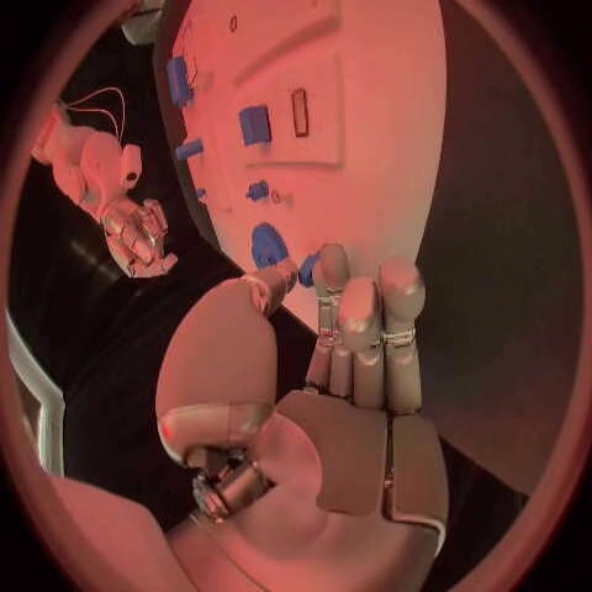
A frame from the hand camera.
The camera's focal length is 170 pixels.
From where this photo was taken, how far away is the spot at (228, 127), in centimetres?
approx. 12.9cm
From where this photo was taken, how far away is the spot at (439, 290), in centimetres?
approx. 7.8cm
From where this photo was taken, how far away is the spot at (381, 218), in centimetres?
approx. 8.4cm
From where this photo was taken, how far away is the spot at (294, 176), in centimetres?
approx. 11.2cm
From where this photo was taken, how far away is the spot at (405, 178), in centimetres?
approx. 6.4cm
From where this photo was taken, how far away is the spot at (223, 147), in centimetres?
approx. 15.1cm
